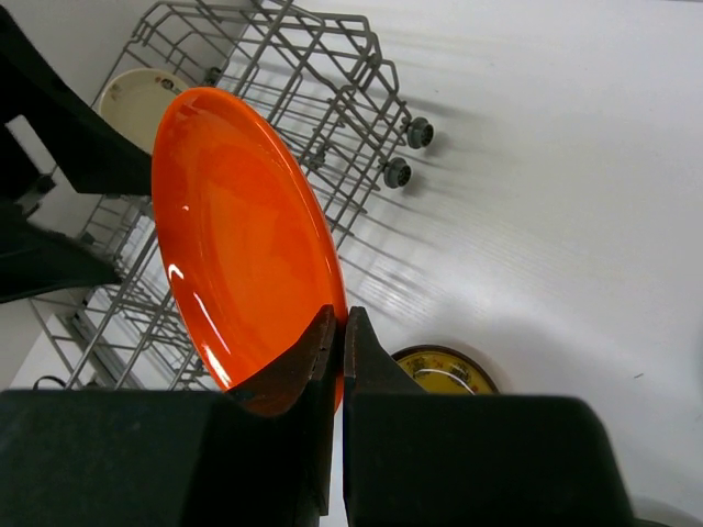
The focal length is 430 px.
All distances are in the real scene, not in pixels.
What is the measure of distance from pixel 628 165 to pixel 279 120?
463 mm

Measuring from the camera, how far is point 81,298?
2.500 feet

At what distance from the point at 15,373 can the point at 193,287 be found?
0.785m

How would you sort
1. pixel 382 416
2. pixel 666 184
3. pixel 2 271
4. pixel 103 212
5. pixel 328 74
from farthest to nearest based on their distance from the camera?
1. pixel 103 212
2. pixel 328 74
3. pixel 666 184
4. pixel 2 271
5. pixel 382 416

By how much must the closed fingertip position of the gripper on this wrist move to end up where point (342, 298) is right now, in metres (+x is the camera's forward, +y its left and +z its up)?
(-0.017, 0.000, 0.008)

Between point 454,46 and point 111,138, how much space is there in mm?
446

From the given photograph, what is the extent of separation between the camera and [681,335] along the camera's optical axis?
0.347m

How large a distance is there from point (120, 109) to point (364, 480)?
75.7 cm

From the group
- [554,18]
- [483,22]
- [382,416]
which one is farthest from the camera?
[483,22]

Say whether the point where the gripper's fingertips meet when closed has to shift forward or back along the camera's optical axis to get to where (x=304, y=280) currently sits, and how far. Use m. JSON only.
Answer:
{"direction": "forward", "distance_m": 0.026}

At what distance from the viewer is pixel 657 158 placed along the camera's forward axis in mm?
393

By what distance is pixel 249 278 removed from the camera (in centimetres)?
20.8

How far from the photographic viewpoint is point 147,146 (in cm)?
67.7

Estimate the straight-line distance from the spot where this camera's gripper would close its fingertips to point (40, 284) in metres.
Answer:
0.158

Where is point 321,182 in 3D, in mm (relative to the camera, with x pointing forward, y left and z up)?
(570, 53, 103)

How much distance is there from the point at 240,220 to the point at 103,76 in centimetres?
64.1

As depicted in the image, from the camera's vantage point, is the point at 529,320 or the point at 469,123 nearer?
the point at 529,320

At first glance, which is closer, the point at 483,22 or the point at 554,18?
the point at 554,18

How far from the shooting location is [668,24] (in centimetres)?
42.2

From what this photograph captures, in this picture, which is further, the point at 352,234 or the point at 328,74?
the point at 328,74

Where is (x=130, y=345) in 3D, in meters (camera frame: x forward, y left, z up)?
(0.662, 0.358, -0.131)

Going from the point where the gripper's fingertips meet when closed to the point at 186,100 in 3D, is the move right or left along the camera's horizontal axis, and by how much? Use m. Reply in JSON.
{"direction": "left", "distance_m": 0.063}

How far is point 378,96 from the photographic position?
1.869 feet

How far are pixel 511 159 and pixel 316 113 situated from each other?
11.48 inches

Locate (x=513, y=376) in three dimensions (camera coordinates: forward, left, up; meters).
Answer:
(0.398, -0.141, -0.107)

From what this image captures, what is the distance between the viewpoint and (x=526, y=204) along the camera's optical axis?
0.438 meters

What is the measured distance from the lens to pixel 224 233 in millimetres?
215
